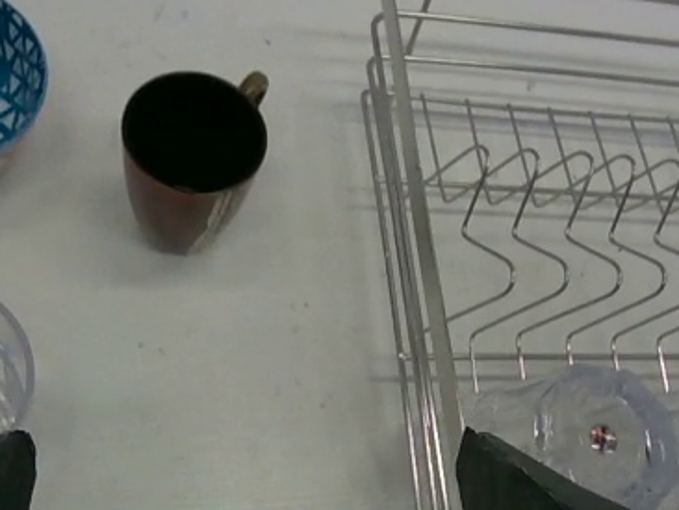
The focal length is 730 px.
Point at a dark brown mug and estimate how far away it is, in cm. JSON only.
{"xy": [195, 132], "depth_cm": 36.7}
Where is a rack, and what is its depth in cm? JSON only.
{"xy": [598, 193], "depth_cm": 47.0}
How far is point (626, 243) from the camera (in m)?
0.467
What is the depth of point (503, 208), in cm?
45.6
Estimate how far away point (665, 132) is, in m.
0.508
